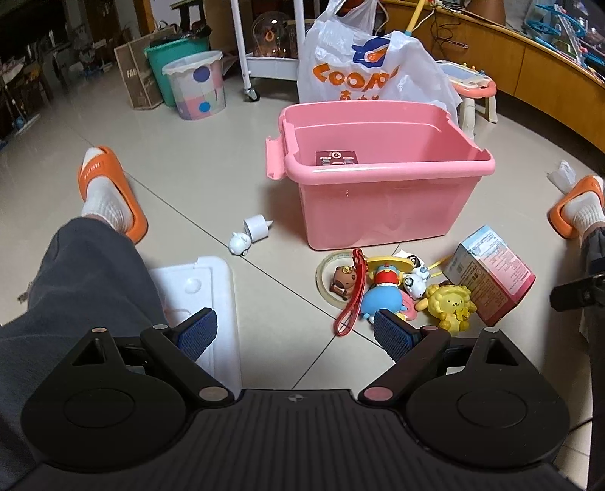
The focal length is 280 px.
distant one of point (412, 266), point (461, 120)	Point (461, 120)
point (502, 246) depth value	307 mm
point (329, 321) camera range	339 mm
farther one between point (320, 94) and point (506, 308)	Point (320, 94)
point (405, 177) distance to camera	278 mm
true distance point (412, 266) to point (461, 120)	490 mm
